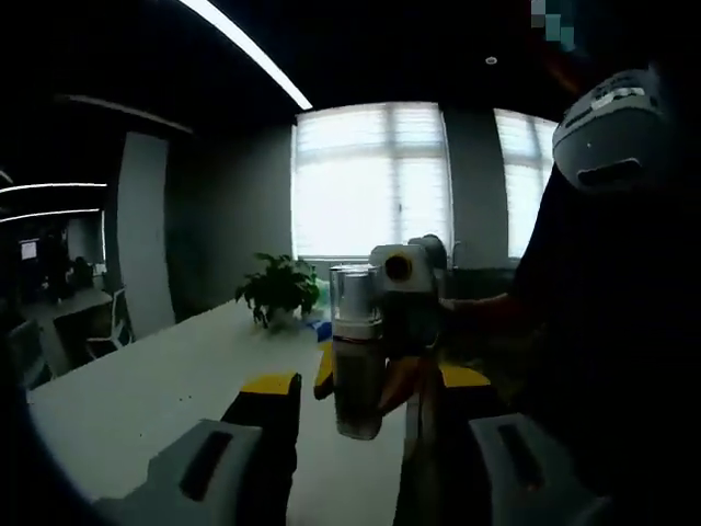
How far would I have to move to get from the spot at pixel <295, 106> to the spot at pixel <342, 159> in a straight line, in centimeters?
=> Roughly 97.9 cm.
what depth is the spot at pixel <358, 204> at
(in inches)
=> That's 96.5 in.
